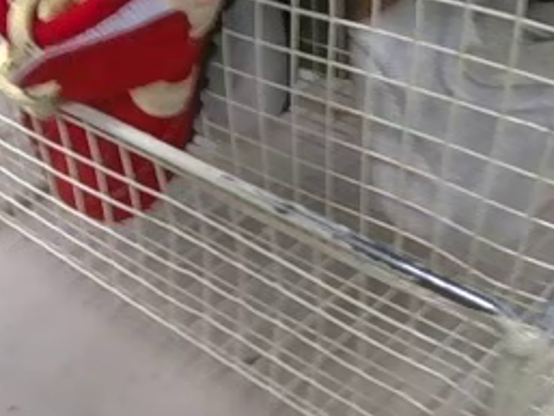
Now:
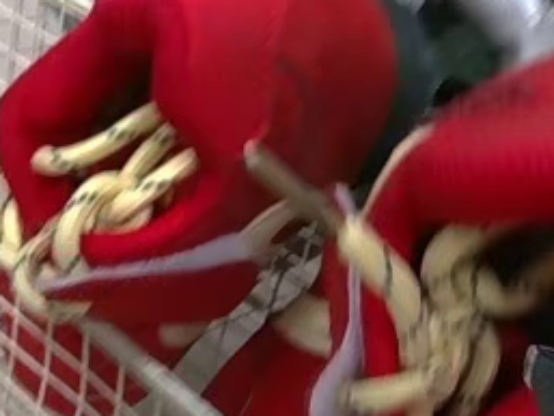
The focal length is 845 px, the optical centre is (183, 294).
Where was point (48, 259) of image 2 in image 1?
moved
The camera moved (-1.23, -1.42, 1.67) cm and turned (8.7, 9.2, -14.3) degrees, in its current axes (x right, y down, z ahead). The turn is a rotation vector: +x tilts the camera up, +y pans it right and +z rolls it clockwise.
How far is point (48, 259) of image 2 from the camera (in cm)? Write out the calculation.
Same point in image 1: it moved, so can't triangulate
Depth ≈ 17.1 cm
